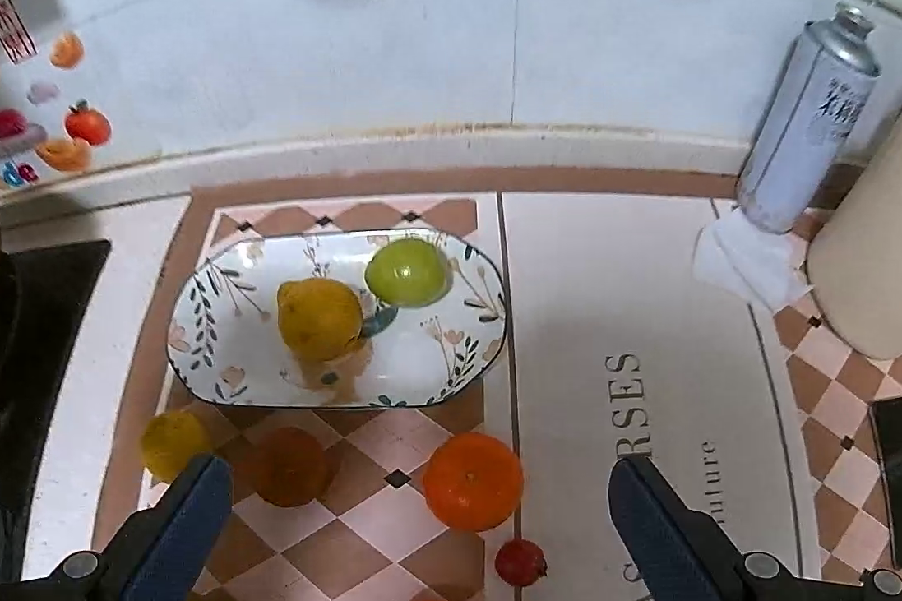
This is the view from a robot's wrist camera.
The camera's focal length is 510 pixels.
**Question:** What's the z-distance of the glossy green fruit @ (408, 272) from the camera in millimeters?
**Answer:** Roughly 377mm.

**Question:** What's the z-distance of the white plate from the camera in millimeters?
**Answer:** Roughly 416mm.

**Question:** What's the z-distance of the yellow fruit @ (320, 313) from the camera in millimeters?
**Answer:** Roughly 350mm.

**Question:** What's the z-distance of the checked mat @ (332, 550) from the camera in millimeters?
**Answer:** Roughly 326mm.

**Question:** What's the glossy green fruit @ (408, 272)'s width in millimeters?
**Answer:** Roughly 59mm.

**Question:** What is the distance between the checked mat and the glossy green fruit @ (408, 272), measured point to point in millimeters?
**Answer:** Roughly 210mm.

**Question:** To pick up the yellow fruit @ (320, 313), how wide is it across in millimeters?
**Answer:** Roughly 60mm.

